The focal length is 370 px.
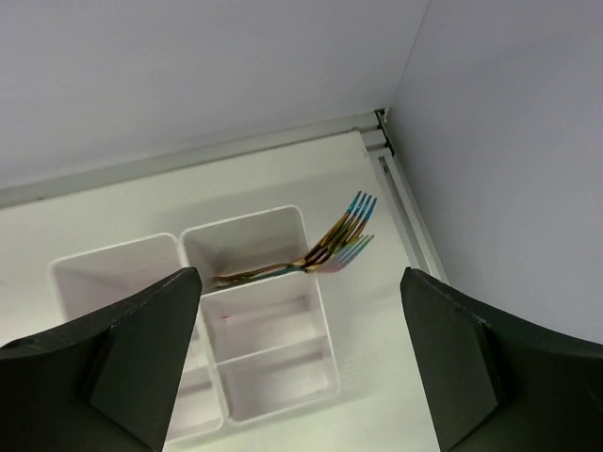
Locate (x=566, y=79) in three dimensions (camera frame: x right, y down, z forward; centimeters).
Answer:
(17.7, -9.6, 24.2)

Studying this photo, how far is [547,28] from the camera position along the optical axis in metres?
0.246

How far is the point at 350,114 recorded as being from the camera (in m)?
0.499

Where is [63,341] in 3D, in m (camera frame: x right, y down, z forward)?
(-0.048, 0.024, 0.075)

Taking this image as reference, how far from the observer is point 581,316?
0.899 ft

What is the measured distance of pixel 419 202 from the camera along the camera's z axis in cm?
46.5

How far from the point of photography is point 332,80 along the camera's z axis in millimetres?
430

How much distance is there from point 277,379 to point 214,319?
0.091 meters

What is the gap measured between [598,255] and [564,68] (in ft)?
0.418

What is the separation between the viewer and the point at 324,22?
0.353m

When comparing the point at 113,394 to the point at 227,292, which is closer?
the point at 113,394

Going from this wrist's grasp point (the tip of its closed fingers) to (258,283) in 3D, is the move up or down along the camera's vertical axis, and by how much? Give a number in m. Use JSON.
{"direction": "down", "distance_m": 0.025}

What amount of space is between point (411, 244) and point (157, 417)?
37.4 centimetres

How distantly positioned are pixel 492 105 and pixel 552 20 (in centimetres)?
8.0

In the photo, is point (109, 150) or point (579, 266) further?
point (109, 150)

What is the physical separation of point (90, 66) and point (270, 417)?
36.6cm

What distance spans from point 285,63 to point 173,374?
347 millimetres

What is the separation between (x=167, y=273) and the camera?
1.096ft

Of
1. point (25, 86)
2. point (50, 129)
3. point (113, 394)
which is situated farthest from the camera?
point (50, 129)

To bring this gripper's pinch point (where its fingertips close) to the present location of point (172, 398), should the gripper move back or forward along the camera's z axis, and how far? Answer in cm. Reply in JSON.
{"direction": "back", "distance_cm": 2.9}

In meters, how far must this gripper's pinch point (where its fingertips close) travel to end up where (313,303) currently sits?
0.202

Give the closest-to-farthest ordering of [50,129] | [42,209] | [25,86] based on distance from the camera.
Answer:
[25,86], [50,129], [42,209]

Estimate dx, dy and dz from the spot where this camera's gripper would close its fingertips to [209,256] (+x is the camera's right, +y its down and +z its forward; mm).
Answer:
(-77, 7, 176)

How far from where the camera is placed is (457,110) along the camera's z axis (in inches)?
14.28

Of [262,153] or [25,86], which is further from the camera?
[262,153]

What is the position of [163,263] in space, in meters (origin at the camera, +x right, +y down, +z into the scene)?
(-0.115, 0.033, 0.316)

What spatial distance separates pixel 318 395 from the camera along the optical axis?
35.2cm
